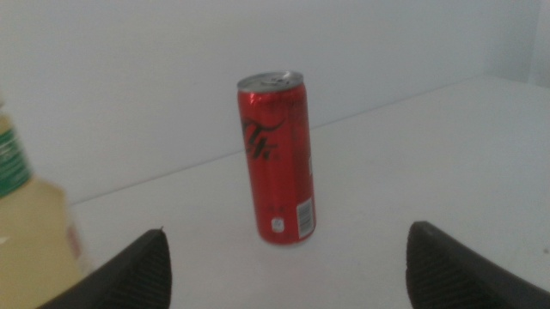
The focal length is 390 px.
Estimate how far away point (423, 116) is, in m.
0.605
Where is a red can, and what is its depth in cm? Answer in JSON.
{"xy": [271, 91], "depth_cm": 26.7}
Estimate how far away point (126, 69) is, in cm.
43.6
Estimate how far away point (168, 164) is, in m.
0.502
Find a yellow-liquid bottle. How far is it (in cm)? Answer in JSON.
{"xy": [40, 249], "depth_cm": 19.4}
